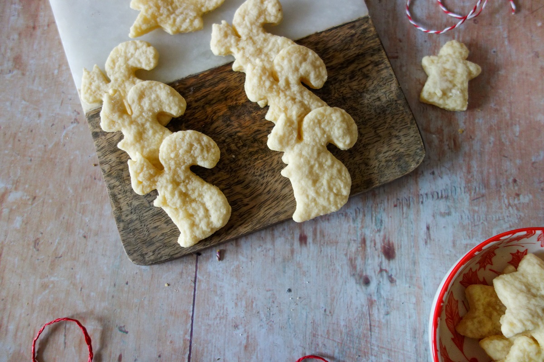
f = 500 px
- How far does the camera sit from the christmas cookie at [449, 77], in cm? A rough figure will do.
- About 32 centimeters.
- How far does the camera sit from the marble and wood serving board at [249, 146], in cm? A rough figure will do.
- About 32 centimeters.
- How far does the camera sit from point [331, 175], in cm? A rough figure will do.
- About 30 centimeters.
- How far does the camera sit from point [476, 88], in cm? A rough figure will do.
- About 34 centimeters.
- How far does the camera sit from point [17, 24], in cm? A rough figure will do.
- About 34 centimeters.
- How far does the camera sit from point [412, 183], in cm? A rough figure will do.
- About 33 centimeters.
